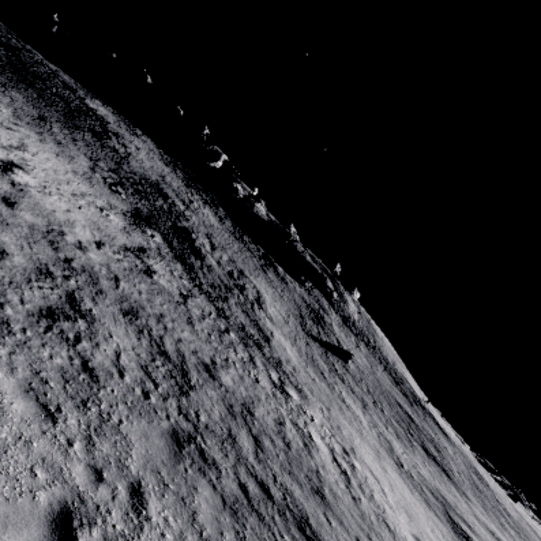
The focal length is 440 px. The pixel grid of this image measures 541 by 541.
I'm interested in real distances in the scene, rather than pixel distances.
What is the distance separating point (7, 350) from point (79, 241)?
9459mm

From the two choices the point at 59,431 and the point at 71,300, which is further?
the point at 71,300

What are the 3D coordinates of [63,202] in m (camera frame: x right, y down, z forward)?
(-8.61, -2.74, 19.44)

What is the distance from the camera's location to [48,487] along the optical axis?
5988 mm

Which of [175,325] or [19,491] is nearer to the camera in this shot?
[19,491]

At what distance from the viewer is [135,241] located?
75.5 ft

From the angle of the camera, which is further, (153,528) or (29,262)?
(29,262)

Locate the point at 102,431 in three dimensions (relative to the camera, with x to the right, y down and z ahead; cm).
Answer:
(-303, 296, 800)

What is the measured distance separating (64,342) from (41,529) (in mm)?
5031

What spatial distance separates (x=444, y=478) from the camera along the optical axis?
3659cm

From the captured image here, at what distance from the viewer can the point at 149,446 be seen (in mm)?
8641

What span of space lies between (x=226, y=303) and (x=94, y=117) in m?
24.5

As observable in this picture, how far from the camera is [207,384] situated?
1407 cm

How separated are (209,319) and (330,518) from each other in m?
11.1

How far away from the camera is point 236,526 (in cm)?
836

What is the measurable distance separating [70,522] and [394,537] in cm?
1357

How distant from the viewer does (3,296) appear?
9.65m

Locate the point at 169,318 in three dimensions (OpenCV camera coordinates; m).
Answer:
(-3.81, 1.91, 17.00)

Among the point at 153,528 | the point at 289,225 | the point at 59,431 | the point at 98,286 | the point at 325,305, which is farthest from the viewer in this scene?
the point at 289,225

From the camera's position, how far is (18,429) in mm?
6554

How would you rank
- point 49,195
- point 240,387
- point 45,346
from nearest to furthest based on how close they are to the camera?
1. point 45,346
2. point 240,387
3. point 49,195

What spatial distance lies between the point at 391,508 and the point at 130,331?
13.6 m

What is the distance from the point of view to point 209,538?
7449 millimetres
